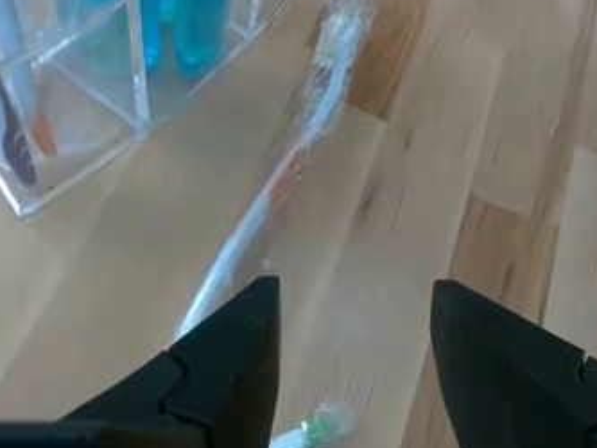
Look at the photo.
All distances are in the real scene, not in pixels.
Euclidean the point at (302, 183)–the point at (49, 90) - 0.112 metres
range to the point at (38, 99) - 0.233 metres
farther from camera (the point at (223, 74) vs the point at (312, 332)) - The point at (223, 74)
